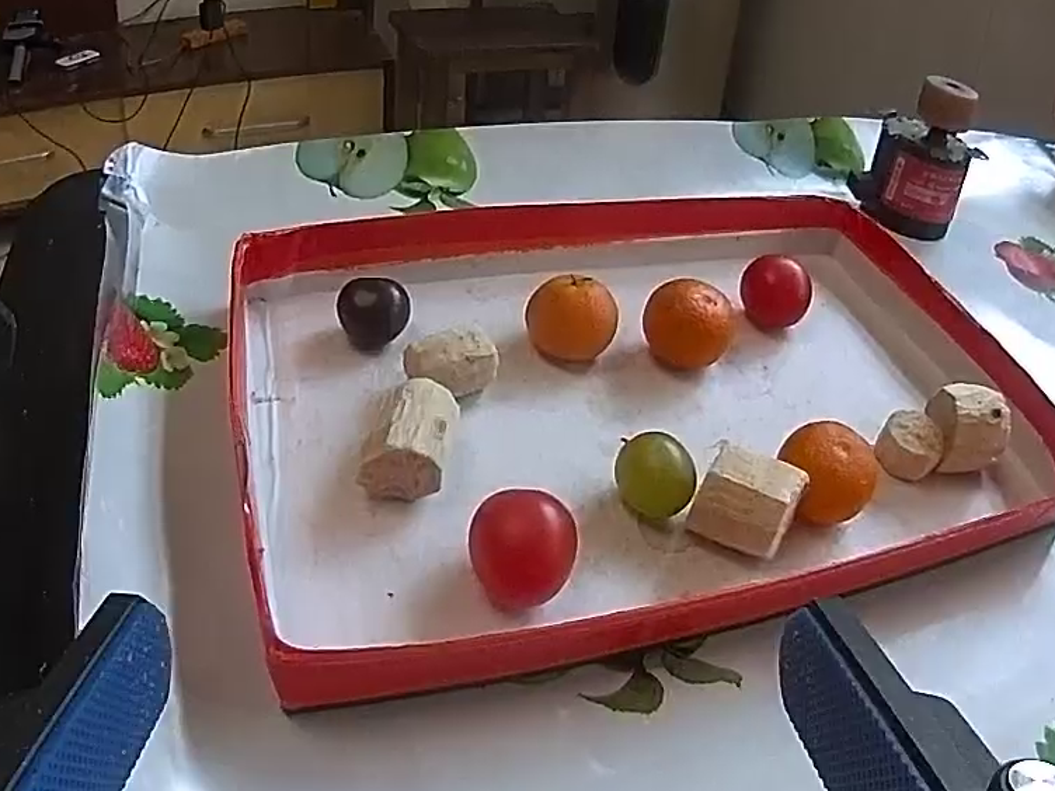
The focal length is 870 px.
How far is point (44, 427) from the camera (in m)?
0.28
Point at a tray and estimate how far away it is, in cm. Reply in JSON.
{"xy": [373, 607], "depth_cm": 24.0}
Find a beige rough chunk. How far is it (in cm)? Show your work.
Position in the image: (404, 456)
Opposite edges: (393, 498), (424, 379)
Apparent size = √((424 − 393)² + (498 − 379)²) = 123 px
True size ≈ 3.9 cm
Depth = focal length × true size ÷ apparent size = 870 × 3.9 ÷ 123 = 27.6 cm
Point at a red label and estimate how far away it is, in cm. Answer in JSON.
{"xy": [919, 184], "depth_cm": 43.0}
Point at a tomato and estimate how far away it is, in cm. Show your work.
Position in the image: (521, 532)
Opposite edges: (469, 549), (577, 549)
Apparent size = 577 − 469 = 108 px
True size ≈ 3.0 cm
Depth = focal length × true size ÷ apparent size = 870 × 3.0 ÷ 108 = 24.2 cm
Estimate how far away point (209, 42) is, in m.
1.81
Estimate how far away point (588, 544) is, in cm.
26.4
